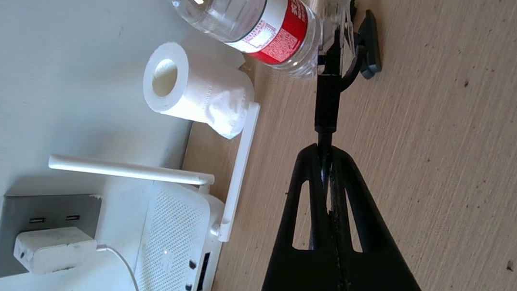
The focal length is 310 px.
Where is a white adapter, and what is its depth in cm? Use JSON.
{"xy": [50, 248], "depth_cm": 32.7}
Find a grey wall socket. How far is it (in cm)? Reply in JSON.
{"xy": [16, 219], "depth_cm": 33.1}
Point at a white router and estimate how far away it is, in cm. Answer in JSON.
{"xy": [173, 247], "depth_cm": 43.5}
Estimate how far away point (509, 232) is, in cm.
25.0
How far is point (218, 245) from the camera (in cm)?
41.7
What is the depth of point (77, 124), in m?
0.351
